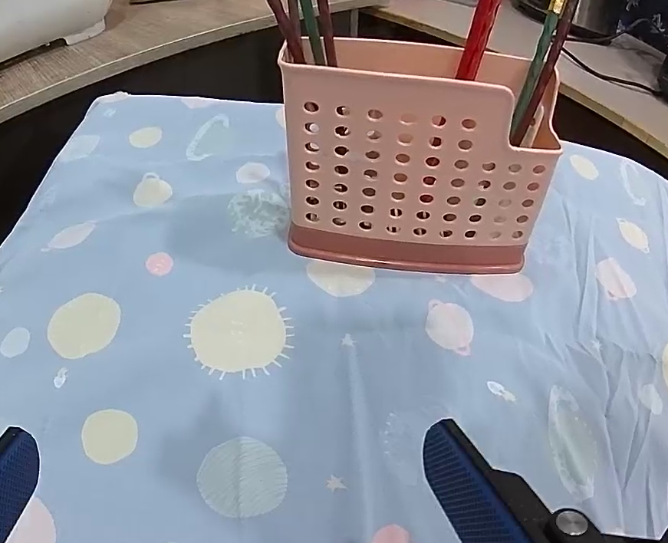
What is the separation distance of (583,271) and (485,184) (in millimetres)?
128

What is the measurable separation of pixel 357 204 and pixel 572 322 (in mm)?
180

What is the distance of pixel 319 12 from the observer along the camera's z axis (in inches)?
10.54

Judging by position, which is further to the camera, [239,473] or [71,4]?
[71,4]

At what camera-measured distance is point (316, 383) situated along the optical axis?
0.275 meters

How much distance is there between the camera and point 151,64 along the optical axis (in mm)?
534

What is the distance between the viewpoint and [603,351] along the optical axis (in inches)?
11.66

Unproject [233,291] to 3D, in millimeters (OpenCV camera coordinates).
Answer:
(-68, 13, 317)

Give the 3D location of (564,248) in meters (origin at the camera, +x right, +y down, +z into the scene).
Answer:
(0.196, -0.020, 0.365)

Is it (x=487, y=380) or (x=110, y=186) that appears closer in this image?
(x=487, y=380)

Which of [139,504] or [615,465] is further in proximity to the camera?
[615,465]

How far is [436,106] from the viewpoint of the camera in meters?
0.255

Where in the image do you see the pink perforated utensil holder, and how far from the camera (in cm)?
[416,173], 29.0 cm

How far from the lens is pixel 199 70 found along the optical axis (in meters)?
0.614

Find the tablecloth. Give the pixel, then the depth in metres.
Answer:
[226, 403], 0.260 metres

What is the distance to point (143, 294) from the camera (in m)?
0.306

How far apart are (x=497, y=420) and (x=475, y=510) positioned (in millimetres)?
198

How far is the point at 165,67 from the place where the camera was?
22.00 inches

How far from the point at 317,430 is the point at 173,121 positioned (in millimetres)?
349
